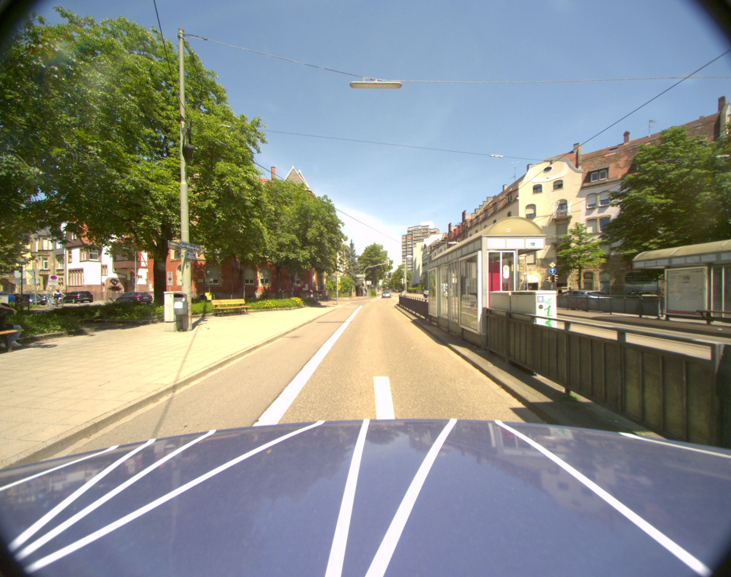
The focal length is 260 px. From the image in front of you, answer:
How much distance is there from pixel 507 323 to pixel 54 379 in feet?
26.2

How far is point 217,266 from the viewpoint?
3221 centimetres

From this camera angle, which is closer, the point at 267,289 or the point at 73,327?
the point at 73,327

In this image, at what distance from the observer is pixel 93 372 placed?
488 cm

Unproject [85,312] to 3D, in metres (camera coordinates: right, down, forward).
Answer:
(-13.13, 0.97, 11.96)

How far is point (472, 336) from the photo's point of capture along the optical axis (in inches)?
233

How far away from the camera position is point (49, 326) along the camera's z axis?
7320 millimetres

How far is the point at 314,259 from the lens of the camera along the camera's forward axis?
23156 mm

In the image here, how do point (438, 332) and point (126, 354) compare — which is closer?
point (126, 354)

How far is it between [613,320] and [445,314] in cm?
891

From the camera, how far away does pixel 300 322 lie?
12931 millimetres

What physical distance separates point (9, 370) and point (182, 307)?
3.69 meters

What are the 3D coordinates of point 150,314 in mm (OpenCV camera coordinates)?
(-9122, 962, 10830)

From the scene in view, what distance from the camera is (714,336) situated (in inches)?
304

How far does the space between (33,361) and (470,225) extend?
64.6m

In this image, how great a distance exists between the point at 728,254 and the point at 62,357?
707 inches

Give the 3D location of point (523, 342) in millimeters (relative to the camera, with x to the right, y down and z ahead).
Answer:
(2527, 827, 4135)

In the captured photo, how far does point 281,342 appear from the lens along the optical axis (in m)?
8.50

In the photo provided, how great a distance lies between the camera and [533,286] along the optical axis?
125 feet

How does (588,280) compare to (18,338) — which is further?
(588,280)

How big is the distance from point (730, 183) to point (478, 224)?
39700mm

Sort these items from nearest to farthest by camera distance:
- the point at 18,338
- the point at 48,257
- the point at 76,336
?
the point at 18,338 → the point at 76,336 → the point at 48,257

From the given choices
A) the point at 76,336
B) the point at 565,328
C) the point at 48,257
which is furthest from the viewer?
the point at 48,257
